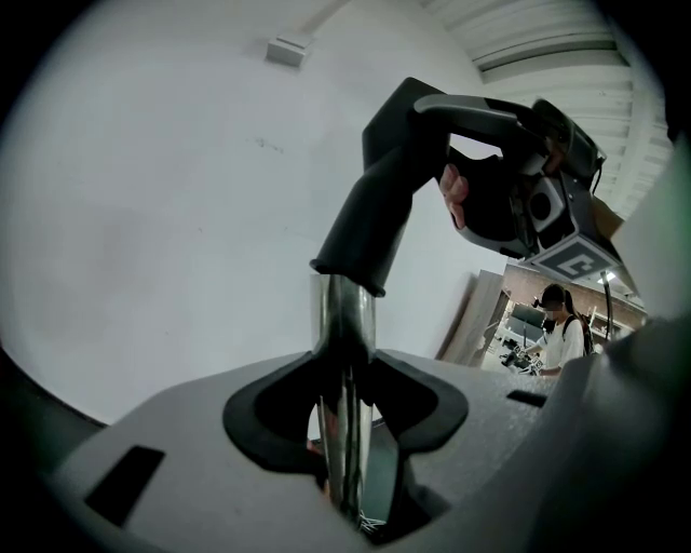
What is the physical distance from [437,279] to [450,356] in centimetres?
46.5

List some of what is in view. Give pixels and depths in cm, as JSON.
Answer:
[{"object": "black plastic angled nozzle", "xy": [379, 205], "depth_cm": 7.4}, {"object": "shiny metal vacuum wand tube", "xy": [344, 325], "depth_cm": 8.7}]

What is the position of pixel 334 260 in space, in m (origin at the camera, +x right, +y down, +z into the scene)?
(-0.006, -0.007, 0.081)

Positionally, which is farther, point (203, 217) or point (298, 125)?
point (298, 125)

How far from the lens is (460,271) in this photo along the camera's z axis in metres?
0.698

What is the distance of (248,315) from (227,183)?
268mm

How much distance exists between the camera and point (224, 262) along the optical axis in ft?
0.883

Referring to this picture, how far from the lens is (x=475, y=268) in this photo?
80.0 centimetres

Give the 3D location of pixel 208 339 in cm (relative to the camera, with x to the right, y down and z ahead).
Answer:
(-29.9, 14.2, 28.1)

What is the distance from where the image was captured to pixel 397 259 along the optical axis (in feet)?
1.541

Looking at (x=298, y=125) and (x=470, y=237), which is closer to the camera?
(x=470, y=237)

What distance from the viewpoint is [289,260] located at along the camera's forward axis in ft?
1.081

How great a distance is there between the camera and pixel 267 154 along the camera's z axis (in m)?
0.252

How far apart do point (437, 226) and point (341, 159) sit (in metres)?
0.406

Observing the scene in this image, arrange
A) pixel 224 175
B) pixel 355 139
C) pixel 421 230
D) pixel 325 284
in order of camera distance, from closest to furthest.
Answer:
pixel 325 284, pixel 224 175, pixel 355 139, pixel 421 230

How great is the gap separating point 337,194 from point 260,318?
32.0 centimetres

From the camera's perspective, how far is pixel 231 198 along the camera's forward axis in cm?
24.7

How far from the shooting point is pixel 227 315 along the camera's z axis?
0.959 ft
